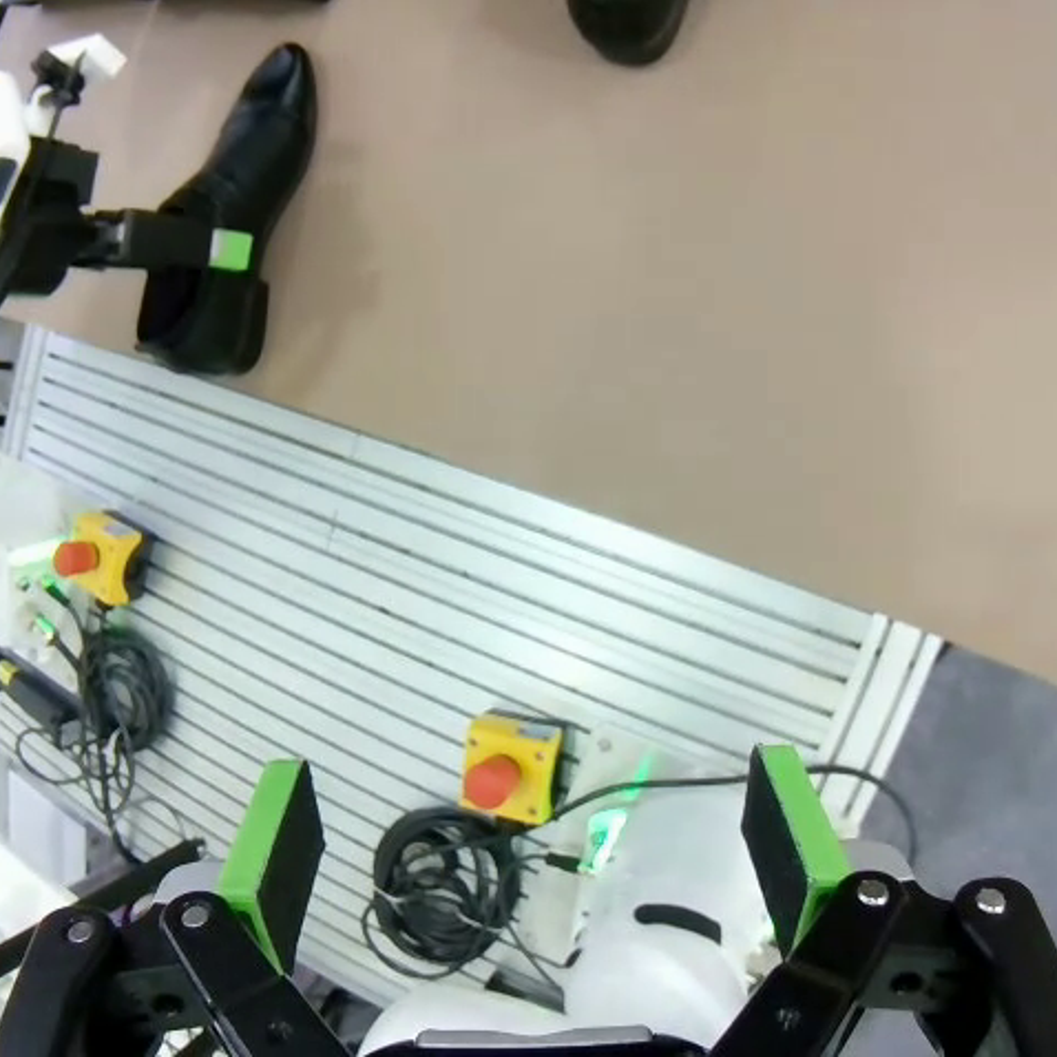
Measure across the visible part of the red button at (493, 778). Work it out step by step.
Actual size ~ 4.8 cm
Opposite edges: (470, 802), (512, 759)
Size in pixels = sqrt((512 - 470)**2 + (802 - 759)**2) = 60 px
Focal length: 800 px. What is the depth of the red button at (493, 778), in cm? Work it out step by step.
Distance = focal length * actual size / size in pixels = 800 * 4.8 / 60 = 64.0 cm
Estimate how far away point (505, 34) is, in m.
0.50
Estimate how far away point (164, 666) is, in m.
0.83
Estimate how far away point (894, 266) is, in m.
0.44
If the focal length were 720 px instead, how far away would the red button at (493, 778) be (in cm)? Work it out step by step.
Distance = focal length * actual size / size in pixels = 720 * 4.8 / 60 = 57.6 cm
